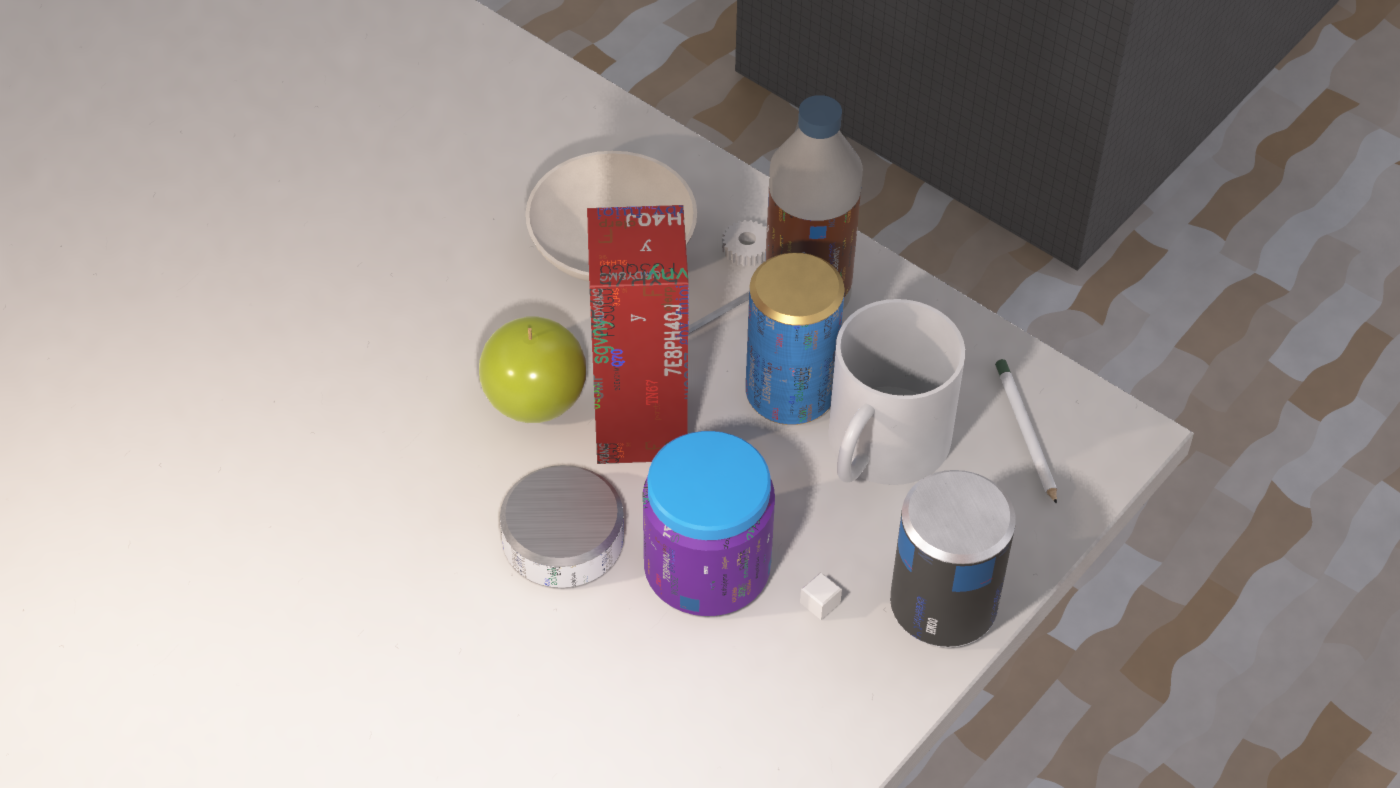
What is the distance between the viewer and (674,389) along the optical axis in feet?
5.198

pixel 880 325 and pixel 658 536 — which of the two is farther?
pixel 880 325

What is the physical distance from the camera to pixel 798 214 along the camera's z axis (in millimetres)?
1641

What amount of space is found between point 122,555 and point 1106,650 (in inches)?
47.61

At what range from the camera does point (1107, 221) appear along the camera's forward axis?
2.773 m

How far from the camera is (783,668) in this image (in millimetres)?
1545

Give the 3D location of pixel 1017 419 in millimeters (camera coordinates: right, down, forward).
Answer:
(231, 19, 1671)

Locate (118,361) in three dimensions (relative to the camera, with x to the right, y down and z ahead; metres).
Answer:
(-0.431, -0.024, 1.703)

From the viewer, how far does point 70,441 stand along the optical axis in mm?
1657

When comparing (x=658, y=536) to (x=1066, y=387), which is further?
(x=1066, y=387)

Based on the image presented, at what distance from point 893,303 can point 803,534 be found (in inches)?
6.86

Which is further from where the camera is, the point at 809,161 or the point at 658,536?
the point at 809,161

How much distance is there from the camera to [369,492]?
163.1 centimetres

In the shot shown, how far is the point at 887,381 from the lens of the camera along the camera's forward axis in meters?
1.685

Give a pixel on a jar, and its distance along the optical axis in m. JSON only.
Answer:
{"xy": [708, 523], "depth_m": 1.490}

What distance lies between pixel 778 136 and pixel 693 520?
58.70 inches

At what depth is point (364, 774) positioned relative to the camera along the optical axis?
149.3 cm

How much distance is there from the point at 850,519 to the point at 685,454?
15.9cm
